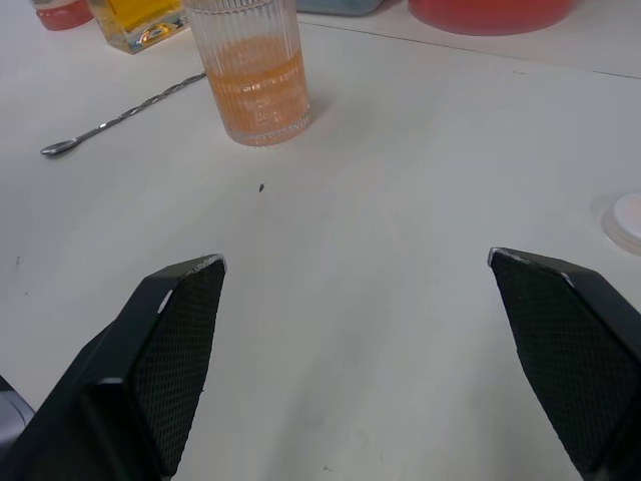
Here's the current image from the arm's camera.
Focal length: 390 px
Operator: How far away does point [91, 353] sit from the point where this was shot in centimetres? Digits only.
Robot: 6.0
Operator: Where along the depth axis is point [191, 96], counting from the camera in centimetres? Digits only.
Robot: 34.0
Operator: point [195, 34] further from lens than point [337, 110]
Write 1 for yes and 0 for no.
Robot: 0
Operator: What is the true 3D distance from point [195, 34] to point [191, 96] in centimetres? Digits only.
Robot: 10.5
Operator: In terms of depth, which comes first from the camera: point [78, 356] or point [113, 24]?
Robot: point [78, 356]
